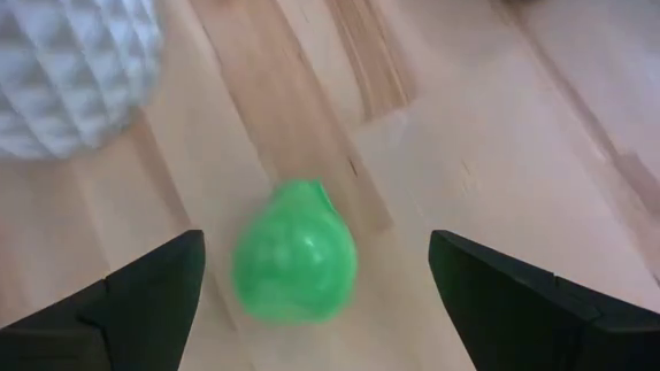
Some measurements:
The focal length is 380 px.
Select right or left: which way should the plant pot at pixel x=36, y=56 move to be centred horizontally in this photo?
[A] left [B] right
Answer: B
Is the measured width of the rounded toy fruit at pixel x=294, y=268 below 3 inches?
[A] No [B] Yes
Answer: B
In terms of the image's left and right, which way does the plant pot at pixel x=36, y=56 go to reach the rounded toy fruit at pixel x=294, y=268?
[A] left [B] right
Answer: B
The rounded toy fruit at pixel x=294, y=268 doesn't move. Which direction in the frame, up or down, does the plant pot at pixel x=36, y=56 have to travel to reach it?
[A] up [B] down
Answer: B
